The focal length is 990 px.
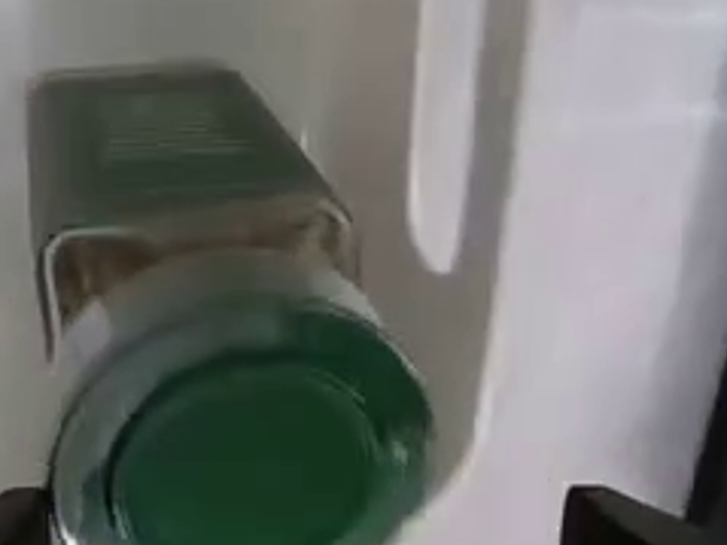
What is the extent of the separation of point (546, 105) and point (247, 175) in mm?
114

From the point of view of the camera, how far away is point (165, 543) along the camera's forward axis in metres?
0.10

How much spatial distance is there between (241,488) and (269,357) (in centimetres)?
1.4

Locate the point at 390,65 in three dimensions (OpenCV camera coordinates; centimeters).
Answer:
(0.5, -4.2, 21.2)

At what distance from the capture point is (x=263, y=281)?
100 mm

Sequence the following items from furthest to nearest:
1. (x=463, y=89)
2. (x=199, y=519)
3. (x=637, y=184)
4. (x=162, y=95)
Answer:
(x=637, y=184)
(x=463, y=89)
(x=162, y=95)
(x=199, y=519)

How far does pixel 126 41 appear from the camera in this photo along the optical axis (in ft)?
0.63

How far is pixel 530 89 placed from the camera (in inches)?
8.80

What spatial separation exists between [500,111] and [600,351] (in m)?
0.07

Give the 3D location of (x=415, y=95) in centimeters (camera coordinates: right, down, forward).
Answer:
(1.0, -3.7, 21.6)

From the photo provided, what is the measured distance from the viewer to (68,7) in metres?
0.19

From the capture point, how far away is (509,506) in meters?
0.27

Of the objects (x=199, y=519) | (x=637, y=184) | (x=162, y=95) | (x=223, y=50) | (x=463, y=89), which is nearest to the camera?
(x=199, y=519)

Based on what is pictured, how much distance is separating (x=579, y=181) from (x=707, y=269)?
0.04 meters

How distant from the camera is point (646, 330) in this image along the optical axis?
0.26 metres

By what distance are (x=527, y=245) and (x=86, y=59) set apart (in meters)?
0.11

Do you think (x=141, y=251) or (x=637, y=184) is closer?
(x=141, y=251)

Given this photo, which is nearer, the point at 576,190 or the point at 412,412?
the point at 412,412

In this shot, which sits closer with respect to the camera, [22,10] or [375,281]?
[22,10]

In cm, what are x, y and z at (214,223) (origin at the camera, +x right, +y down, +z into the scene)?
(-1.8, -0.6, 11.7)

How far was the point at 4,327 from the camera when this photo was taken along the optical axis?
0.669 ft

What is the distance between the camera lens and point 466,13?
0.699 feet

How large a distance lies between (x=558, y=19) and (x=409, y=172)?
4.3 centimetres
